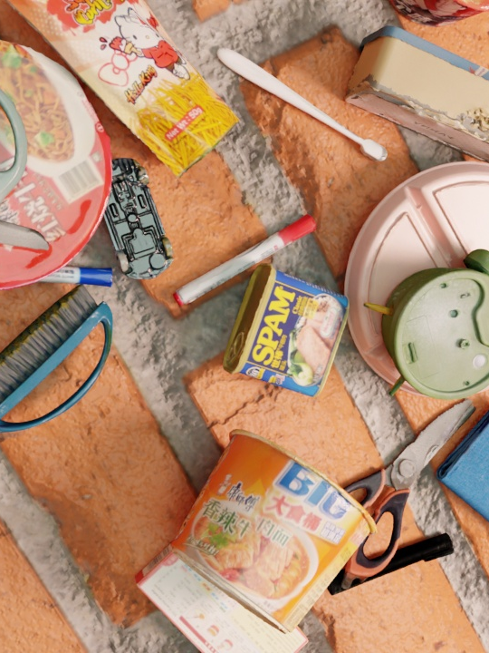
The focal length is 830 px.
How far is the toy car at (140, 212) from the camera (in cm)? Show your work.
Opposite edges: (113, 159), (153, 278)
True size across the view ≈ 10.8 cm
Size in the image = √((153 - 113)² + (278 - 159)²) = 126 px
Distance = focal length · true size / size in the image = 830 · 10.8 / 126 = 71.1 cm
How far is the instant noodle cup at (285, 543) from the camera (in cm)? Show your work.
Opposite edges: (203, 486), (336, 574)
True size across the view ≈ 13.3 cm
Size in the image = √((336 - 203)² + (574 - 486)²) = 159 px
Distance = focal length · true size / size in the image = 830 · 13.3 / 159 = 69.4 cm
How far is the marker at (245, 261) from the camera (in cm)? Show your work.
Opposite edges: (175, 301), (314, 220)
True size across the view ≈ 14.5 cm
Size in the image = √((314 - 175)² + (301 - 220)²) = 161 px
Distance = focal length · true size / size in the image = 830 · 14.5 / 161 = 74.8 cm
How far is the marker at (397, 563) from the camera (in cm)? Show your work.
Opposite edges: (329, 585), (452, 542)
True size across the view ≈ 12.7 cm
Size in the image = √((452 - 329)² + (585 - 542)²) = 130 px
Distance = focal length · true size / size in the image = 830 · 12.7 / 130 = 81.1 cm
